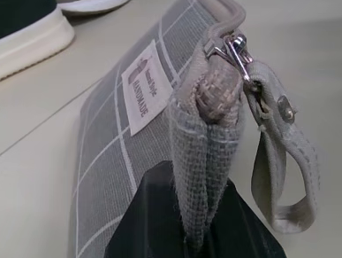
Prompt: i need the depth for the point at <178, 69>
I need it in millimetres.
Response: Looks like 132 millimetres.

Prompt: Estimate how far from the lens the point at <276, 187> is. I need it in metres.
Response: It's about 0.110 metres away.

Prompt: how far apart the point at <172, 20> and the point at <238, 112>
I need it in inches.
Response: Somewhere around 4.2 inches.

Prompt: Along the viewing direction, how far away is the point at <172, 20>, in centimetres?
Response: About 15.9 centimetres from the camera.

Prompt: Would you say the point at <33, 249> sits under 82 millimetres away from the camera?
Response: No.

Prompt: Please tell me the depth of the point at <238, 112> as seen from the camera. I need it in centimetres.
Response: I'd say 6.3 centimetres.

